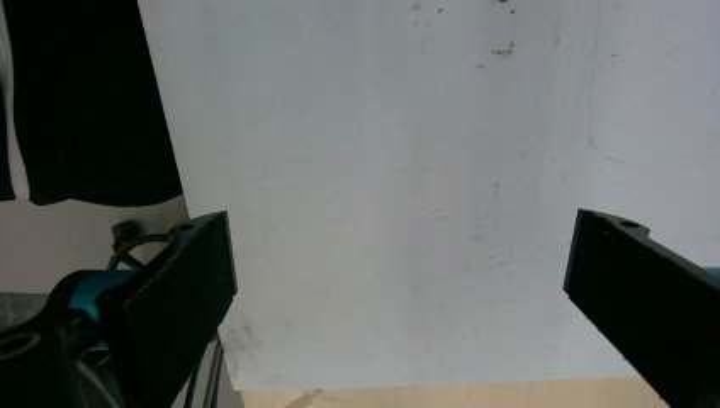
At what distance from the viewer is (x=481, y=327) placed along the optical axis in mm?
313

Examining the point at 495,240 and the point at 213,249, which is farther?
the point at 495,240

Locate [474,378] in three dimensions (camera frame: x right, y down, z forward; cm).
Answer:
(10.4, 15.7, 33.0)

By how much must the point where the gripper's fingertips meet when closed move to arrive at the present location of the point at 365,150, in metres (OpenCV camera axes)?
(-0.004, -0.045, 0.156)

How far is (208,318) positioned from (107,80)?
31.8cm

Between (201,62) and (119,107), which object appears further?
(119,107)

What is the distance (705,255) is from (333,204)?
0.292 m

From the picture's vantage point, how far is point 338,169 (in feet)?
0.897

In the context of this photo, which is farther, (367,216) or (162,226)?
(162,226)

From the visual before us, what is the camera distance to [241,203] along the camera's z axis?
28.4 centimetres

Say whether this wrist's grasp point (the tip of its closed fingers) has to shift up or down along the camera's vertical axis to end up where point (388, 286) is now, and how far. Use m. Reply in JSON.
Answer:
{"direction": "down", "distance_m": 0.062}

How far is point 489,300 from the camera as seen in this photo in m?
0.304

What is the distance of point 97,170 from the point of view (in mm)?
355

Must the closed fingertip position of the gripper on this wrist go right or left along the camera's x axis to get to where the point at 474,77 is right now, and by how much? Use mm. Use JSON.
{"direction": "right", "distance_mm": 69}

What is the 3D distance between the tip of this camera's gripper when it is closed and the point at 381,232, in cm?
17.7

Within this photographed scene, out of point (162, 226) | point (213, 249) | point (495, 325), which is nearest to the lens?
point (213, 249)

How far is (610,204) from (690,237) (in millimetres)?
70

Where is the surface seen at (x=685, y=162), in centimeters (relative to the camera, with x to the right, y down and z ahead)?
(23.4, -2.9, 26.4)

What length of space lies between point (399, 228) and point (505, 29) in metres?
0.155

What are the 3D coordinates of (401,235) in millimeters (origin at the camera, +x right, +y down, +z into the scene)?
(33, 25, 288)

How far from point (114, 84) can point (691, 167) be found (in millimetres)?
459

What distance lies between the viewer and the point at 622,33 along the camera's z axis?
23.9 cm

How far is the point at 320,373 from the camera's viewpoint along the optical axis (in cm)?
33.4

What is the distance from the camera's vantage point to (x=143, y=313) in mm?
62

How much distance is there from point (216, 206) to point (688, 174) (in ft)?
1.153

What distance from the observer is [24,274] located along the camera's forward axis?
107.5cm

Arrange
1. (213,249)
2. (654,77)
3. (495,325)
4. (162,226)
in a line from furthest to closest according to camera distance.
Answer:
(162,226) > (495,325) > (654,77) > (213,249)
